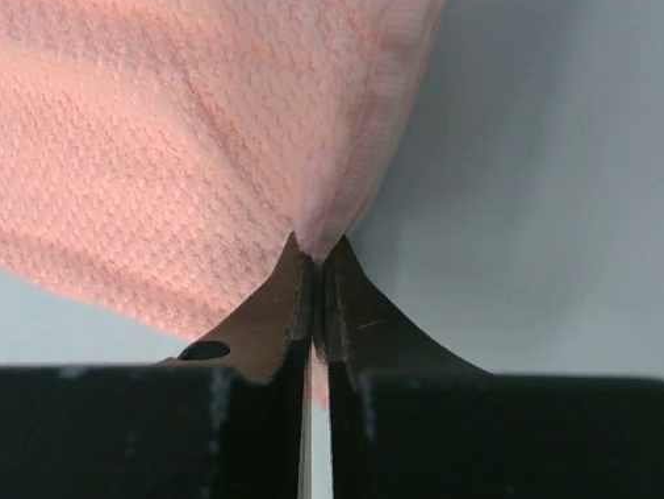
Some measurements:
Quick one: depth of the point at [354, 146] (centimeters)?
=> 13.9
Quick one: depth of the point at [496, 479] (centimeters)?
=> 3.1
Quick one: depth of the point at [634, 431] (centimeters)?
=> 3.3
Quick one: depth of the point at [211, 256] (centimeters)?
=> 17.0
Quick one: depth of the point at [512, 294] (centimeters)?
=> 15.5
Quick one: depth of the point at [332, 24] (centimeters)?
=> 12.9
